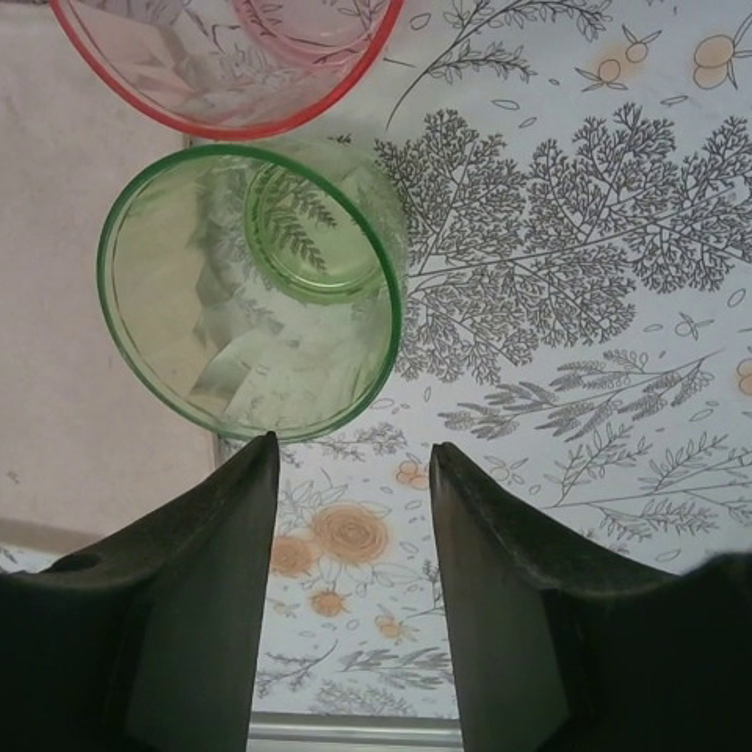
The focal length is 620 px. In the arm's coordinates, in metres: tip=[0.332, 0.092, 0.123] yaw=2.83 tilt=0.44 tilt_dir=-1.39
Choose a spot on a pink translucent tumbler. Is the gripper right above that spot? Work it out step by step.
Pink translucent tumbler: at (220, 69)
Spot straight below the gripper: (371, 409)
Gap right in the image ≈ -0.074 m
Gap up in the image ≈ 0.080 m
Image right, in the arm's axes = (cos(yaw), sin(yaw)) = (cos(2.83), sin(2.83)) = (-0.952, 0.307)
Image up, in the arm's axes = (-sin(yaw), cos(yaw)) = (-0.307, -0.952)
Move = gap right × image right + gap up × image up = -0.074 × (-0.952, 0.307) + 0.080 × (-0.307, -0.952) = (0.046, -0.099) m
New position = tip + move = (0.332, 0.092) + (0.046, -0.099) = (0.378, -0.007) m
Length of the move = √(0.046² + (-0.099)²) = 0.109 m
Lined up (within 0.02 m)? 0.109 ≥ 0.02, so no
